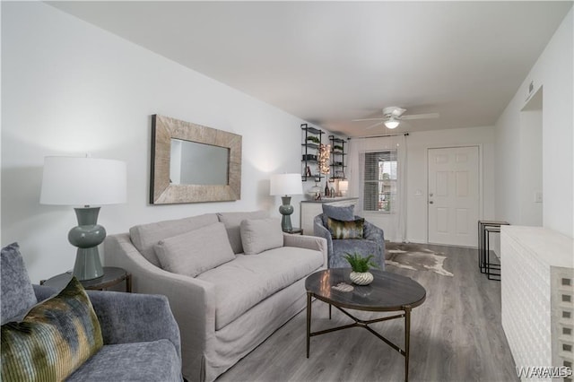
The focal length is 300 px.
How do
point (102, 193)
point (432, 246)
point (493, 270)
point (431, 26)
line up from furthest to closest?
point (432, 246) > point (493, 270) > point (431, 26) > point (102, 193)

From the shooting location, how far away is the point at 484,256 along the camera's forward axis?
405cm

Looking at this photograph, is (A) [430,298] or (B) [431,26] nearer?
(B) [431,26]

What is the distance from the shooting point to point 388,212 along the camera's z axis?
246 inches

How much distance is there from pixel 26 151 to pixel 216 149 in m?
1.66

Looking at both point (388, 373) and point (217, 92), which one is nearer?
point (388, 373)

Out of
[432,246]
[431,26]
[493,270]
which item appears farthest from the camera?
[432,246]

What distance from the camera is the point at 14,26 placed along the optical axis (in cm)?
177

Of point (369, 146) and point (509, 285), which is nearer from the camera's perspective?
point (509, 285)

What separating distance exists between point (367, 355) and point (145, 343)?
1.46m

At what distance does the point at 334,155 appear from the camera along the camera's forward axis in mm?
6160

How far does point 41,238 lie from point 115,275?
0.54m

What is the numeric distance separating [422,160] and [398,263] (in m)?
2.60

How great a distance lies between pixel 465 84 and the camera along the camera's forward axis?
129 inches

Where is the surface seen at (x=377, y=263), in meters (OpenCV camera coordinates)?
(1.15, 0.92, 3.77)

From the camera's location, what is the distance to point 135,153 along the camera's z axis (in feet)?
8.16

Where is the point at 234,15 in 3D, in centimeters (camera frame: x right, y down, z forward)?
(-35, -118, 198)

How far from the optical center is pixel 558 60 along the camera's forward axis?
2.14 meters

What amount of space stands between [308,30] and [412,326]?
249cm

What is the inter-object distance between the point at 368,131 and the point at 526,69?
3.13m

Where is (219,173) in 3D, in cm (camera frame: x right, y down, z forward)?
(-76, -20, 330)

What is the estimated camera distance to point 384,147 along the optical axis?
20.4 feet

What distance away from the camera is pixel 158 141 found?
2.59 m
